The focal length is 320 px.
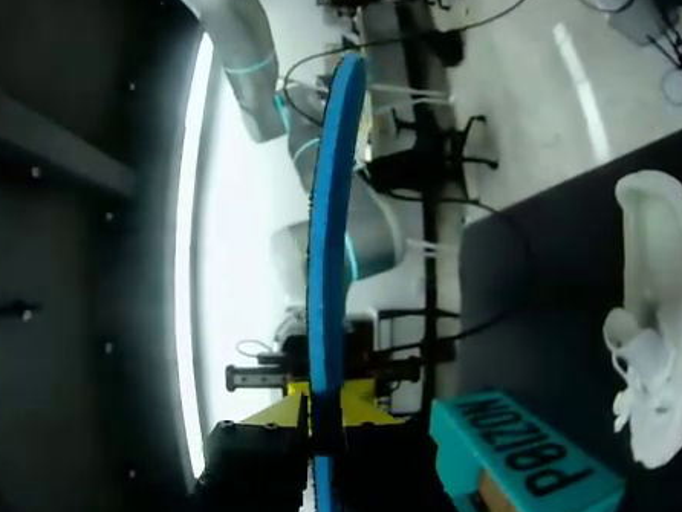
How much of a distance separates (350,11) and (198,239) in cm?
329.6

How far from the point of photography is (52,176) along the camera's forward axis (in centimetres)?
161.2

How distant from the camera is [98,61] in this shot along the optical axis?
209.9cm

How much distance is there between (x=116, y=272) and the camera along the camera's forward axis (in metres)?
2.72

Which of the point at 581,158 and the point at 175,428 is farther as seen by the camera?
the point at 175,428

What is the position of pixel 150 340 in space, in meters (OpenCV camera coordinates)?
(-1.914, 0.839, 2.775)

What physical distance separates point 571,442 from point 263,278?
3.03 metres

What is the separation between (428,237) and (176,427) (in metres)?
3.18

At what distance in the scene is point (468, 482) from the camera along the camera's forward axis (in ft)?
1.90

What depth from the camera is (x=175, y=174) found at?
105.93 inches

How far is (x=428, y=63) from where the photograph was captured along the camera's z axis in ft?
9.57

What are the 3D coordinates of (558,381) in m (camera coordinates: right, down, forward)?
(0.353, 0.194, 0.403)

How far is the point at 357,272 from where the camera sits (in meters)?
0.41

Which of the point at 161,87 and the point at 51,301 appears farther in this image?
the point at 161,87

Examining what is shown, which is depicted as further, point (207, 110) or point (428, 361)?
point (207, 110)

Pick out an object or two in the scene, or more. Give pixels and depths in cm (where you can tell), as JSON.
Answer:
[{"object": "shoe", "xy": [662, 307]}, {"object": "insole", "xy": [334, 231]}, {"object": "teal shoebox", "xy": [526, 491], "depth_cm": 26.0}]

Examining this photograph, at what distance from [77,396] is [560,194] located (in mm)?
3360

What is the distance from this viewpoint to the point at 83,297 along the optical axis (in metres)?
2.22
